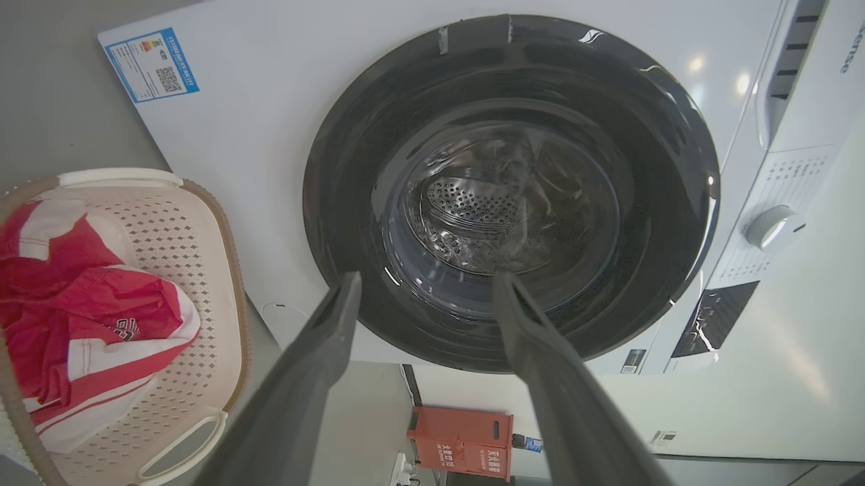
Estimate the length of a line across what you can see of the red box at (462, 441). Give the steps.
Real span ≈ 45.1 cm
Edge pixels: (408, 436), (512, 447)
Span in the image = √((512 - 408)² + (447 - 436)²) = 105 px
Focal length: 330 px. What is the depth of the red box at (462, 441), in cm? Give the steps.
Distance = focal length · real span / span in the image = 330 · 45.1 / 105 = 141.7 cm
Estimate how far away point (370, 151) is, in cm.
36.7
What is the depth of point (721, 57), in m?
0.285
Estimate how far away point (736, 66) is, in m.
0.287
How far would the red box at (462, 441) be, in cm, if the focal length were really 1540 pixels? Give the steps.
Distance = focal length · real span / span in the image = 1540 · 45.1 / 105 = 661.5 cm
